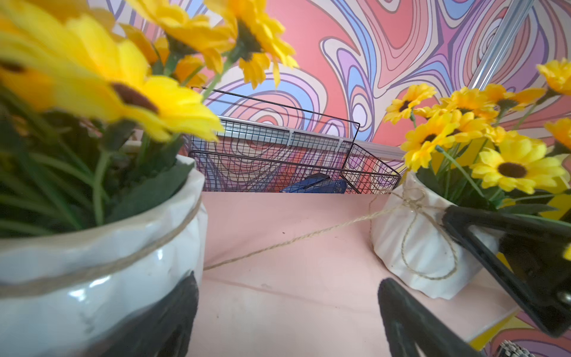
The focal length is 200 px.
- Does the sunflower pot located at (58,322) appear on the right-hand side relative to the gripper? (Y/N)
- N
